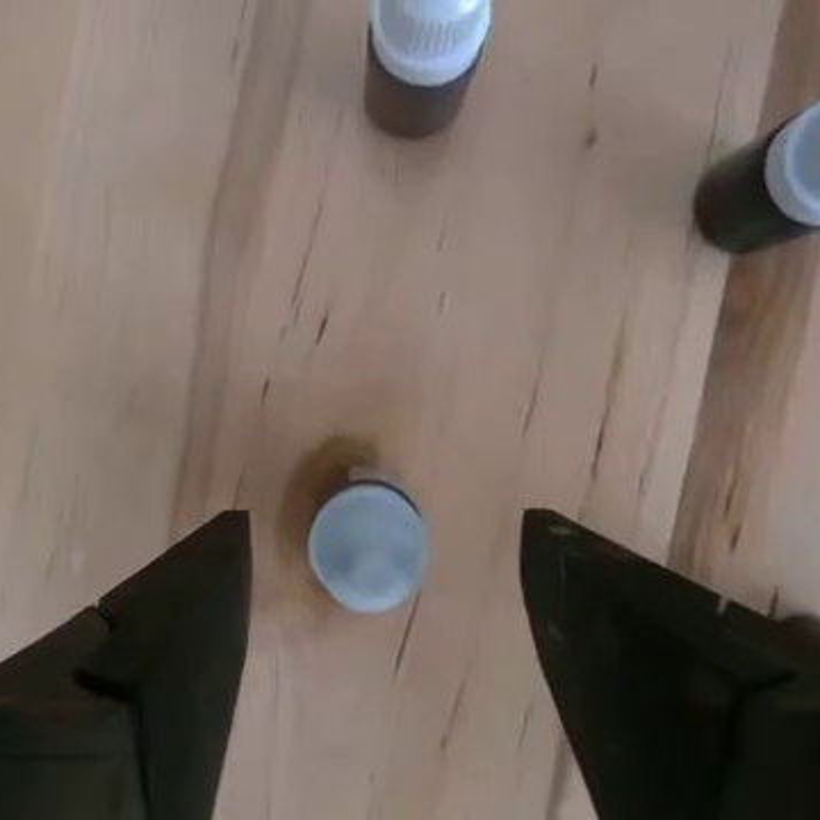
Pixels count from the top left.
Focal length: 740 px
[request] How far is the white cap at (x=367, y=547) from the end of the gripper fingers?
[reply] 0.2 inches.
